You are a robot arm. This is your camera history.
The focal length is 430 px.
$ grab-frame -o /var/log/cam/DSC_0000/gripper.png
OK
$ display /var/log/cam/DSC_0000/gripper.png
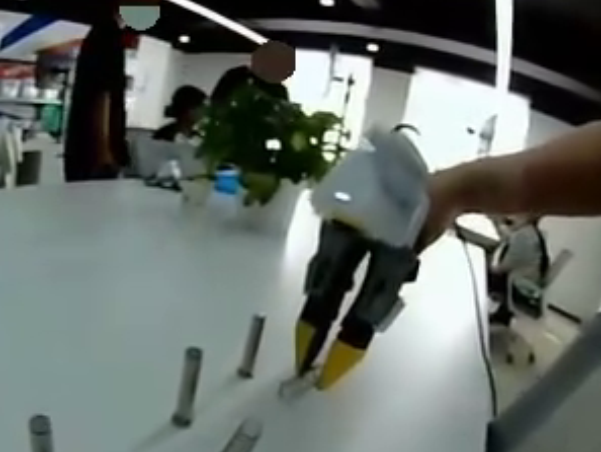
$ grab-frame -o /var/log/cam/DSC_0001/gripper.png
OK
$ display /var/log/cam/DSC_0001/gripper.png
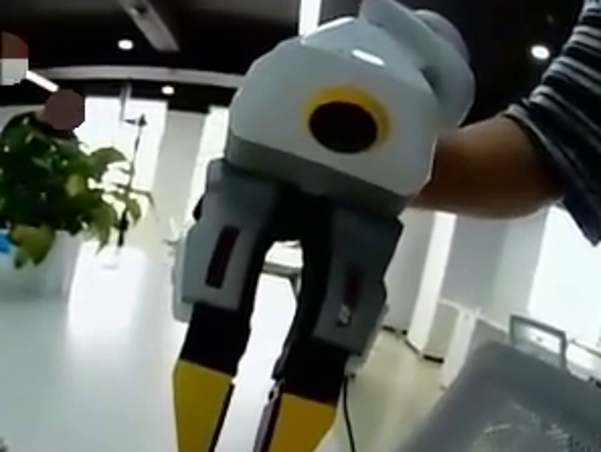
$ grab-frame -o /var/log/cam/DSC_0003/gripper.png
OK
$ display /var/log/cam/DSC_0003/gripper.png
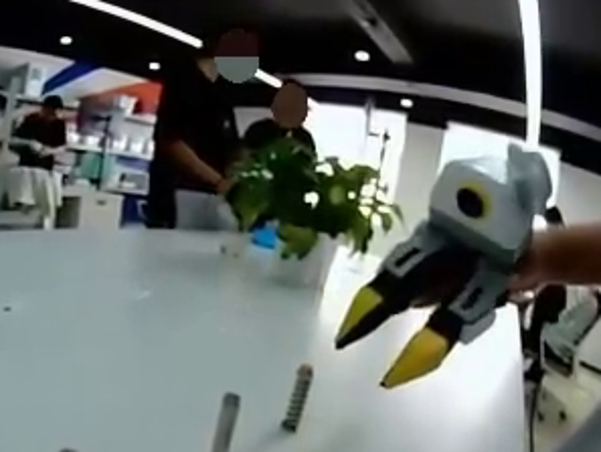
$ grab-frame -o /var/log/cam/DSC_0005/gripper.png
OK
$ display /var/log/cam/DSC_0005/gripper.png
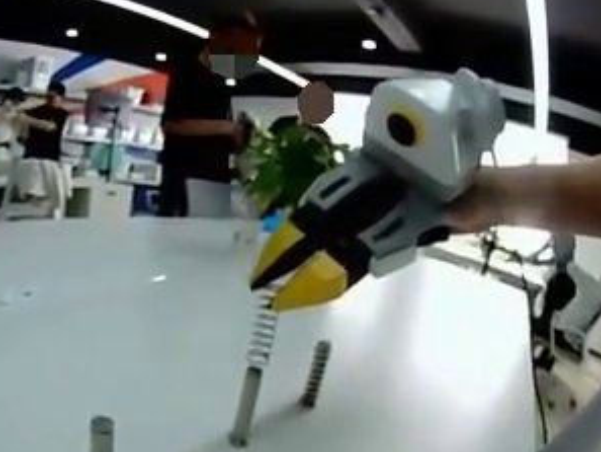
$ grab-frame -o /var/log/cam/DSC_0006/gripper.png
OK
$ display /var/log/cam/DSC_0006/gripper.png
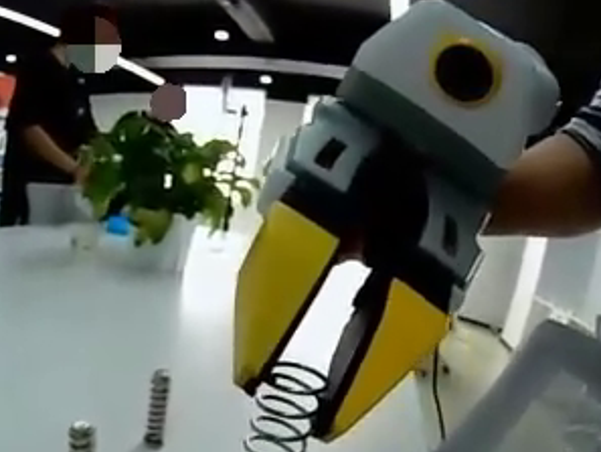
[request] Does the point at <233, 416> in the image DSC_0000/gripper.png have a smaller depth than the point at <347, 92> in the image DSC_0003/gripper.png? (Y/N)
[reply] Y
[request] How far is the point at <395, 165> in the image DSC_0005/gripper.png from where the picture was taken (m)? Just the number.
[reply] 0.29
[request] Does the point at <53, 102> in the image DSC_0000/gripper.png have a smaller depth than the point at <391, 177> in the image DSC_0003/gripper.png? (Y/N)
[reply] Y
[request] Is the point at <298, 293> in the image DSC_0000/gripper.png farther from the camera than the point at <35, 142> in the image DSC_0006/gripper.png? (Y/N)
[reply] N
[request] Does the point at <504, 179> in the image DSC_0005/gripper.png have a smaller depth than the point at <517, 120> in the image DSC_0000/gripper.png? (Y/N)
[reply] Y
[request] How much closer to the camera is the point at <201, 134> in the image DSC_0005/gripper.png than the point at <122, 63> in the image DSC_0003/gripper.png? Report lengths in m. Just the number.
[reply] 3.05
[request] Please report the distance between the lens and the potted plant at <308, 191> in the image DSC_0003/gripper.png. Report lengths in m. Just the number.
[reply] 0.90
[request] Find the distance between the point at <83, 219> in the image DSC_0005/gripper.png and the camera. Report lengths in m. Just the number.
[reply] 1.14
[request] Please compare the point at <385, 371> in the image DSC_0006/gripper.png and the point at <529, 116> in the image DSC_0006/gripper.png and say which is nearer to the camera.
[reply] point at <385, 371> in the image DSC_0006/gripper.png
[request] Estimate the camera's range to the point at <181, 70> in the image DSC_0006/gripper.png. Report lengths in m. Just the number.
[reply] 4.73
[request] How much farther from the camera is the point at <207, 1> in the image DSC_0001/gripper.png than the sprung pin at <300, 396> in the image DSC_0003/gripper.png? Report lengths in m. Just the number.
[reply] 2.87
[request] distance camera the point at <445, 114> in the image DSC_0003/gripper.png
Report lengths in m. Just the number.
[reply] 4.41
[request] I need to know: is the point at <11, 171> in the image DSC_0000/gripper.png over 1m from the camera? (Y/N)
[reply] Y
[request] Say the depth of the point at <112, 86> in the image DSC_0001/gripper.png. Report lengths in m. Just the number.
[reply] 4.34
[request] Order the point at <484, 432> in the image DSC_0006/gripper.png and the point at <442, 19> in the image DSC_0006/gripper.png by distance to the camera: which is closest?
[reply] point at <442, 19> in the image DSC_0006/gripper.png
